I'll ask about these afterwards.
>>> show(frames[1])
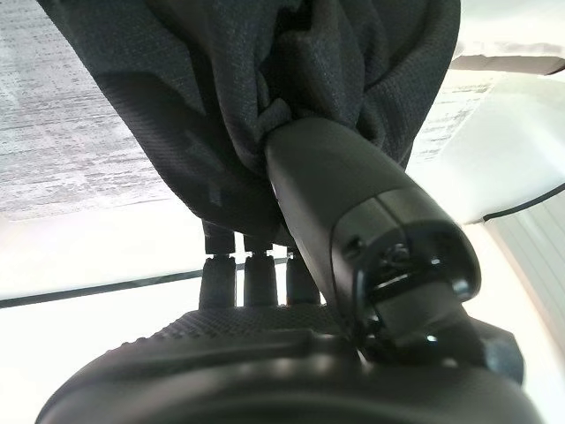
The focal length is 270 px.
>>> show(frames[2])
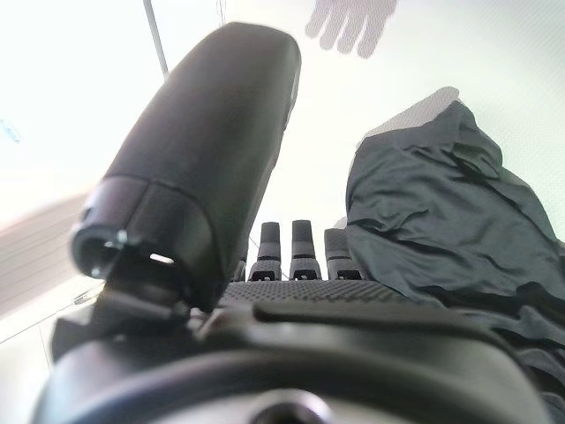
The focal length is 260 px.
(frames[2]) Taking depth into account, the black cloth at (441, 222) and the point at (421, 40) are 0.22 meters apart.
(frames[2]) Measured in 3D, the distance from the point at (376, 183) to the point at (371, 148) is 0.05 meters.
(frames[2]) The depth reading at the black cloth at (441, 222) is 0.34 meters.
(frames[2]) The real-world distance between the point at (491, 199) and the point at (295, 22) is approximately 0.39 meters.
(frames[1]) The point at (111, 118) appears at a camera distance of 1.03 meters.
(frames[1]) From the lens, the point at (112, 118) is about 1.03 meters away.
